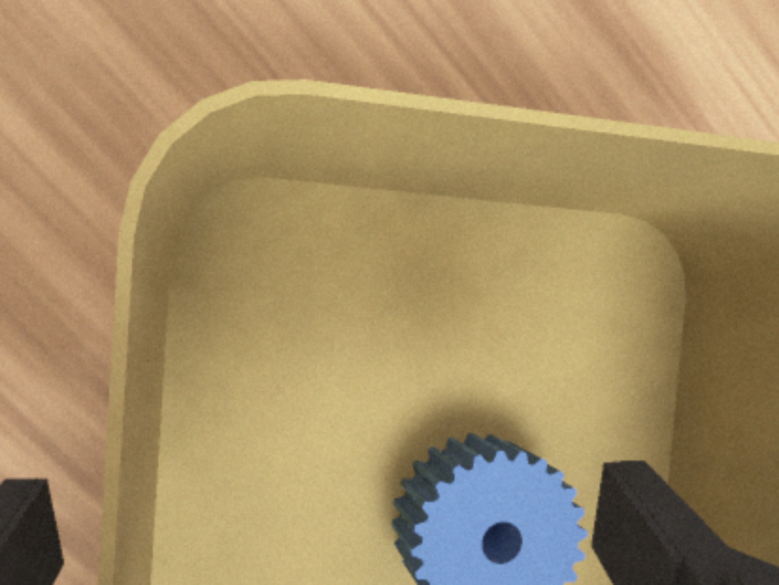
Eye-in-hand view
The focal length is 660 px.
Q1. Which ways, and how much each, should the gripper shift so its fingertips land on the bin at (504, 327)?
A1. Right: 5.1 centimetres / up: 0.9 centimetres / forward: 7.1 centimetres

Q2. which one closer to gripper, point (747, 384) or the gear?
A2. The gear

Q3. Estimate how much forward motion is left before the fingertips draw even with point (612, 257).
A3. 8.1 centimetres

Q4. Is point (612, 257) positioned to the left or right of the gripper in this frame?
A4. Right

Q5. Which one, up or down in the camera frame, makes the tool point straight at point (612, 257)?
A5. Up

